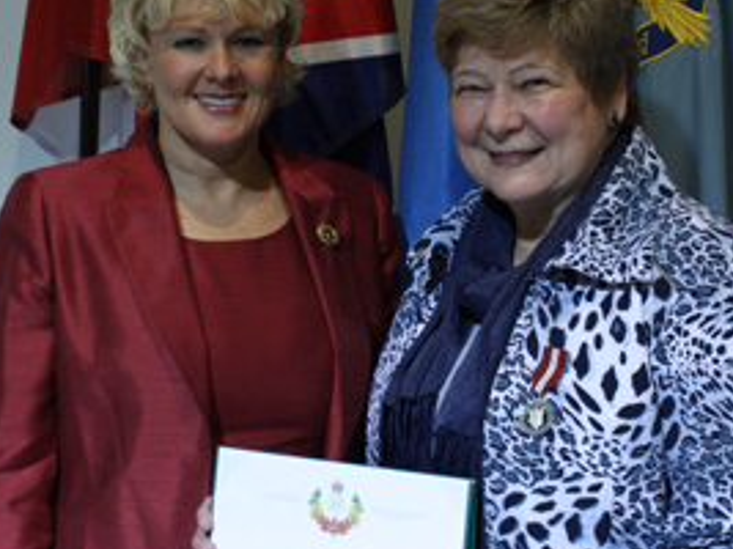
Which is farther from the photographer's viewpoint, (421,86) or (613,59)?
(421,86)

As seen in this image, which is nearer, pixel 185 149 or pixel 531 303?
pixel 531 303

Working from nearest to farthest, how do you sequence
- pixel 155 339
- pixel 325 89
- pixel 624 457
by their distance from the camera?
pixel 624 457 < pixel 155 339 < pixel 325 89

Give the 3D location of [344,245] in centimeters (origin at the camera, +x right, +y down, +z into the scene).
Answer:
(-3, -4, 190)

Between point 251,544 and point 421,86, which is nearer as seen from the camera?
point 251,544

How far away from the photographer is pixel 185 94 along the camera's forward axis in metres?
1.77

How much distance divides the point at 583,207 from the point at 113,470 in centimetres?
67

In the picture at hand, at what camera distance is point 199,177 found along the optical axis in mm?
1866

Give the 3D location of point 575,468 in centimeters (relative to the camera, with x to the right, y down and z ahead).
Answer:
(21, 19, 145)

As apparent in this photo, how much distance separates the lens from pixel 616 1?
152 centimetres

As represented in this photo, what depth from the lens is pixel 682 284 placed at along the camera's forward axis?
4.65 feet

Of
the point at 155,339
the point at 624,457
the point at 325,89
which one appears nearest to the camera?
the point at 624,457

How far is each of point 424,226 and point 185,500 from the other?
0.65 metres

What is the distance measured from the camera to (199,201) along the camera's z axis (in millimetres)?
1865

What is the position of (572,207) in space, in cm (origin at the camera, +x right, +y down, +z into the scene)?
(22, -7, 154)

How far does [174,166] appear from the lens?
1863 mm

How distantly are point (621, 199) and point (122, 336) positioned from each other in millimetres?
635

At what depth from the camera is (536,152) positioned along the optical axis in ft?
5.03

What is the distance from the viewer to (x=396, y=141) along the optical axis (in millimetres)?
2571

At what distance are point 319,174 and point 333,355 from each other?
0.27 metres

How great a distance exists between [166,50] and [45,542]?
628mm

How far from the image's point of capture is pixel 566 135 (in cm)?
152

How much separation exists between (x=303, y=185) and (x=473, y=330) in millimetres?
406
